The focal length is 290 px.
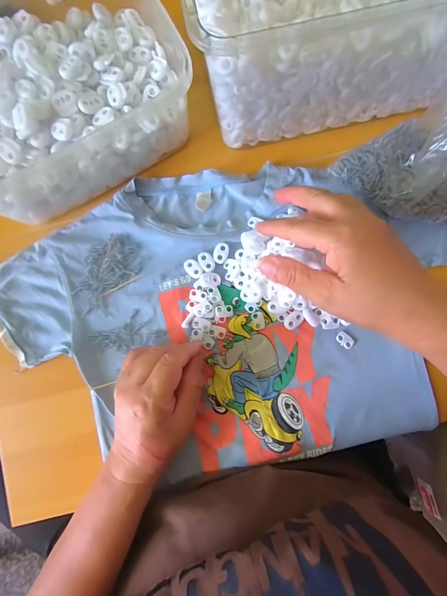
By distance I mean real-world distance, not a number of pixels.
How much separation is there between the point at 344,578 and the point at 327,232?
8.18 inches

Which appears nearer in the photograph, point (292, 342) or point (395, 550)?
point (395, 550)

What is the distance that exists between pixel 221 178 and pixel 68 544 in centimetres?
36.5

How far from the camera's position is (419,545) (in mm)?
198

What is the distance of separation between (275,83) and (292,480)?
33.4cm

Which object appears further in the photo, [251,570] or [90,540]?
[90,540]

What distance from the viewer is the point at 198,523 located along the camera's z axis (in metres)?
0.243

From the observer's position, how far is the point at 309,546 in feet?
0.602

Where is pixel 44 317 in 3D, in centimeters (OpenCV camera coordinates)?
(-18.9, 2.1, 30.8)

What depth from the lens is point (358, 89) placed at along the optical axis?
0.857ft

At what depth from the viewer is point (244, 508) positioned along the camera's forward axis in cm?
24.4

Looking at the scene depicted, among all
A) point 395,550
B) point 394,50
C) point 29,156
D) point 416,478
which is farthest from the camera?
point 416,478

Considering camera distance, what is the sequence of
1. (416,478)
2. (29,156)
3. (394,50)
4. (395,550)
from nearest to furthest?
(395,550) → (394,50) → (29,156) → (416,478)

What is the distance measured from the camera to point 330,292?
20.5 centimetres

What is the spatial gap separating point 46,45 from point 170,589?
445 millimetres

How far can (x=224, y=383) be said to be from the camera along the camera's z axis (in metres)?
0.301

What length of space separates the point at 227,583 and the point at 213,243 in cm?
26.7

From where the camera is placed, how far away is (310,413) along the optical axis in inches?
11.60

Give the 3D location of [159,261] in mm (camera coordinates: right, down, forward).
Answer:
(-68, -39, 311)

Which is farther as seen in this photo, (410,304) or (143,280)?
(143,280)

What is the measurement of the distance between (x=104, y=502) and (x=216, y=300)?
203 millimetres

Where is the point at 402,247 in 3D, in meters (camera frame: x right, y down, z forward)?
(0.126, -0.036, 0.205)

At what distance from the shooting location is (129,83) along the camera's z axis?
268 mm
